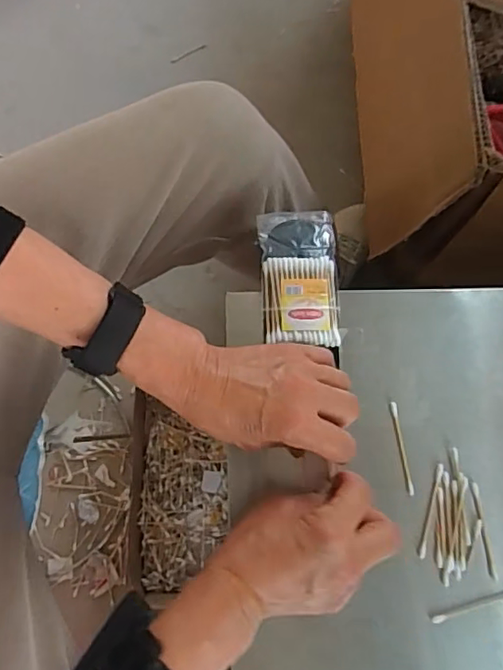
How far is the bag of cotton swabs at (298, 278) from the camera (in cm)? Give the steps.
Edge pixels: (325, 212), (333, 360)
Physical size ≈ 12.6 cm
Size in pixels = √((333 - 325)² + (360 - 212)²) = 148 px
Focal length ≈ 560 px
Distance from the camera = focal length · physical size / size in pixels = 560 · 12.6 / 148 = 47.7 cm
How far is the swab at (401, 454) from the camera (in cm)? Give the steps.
Edge pixels: (391, 401), (411, 497)
Physical size ≈ 7.8 cm
Size in pixels = √((411 - 391)² + (497 - 401)²) = 98 px
Distance from the camera = focal length · physical size / size in pixels = 560 · 7.8 / 98 = 44.6 cm
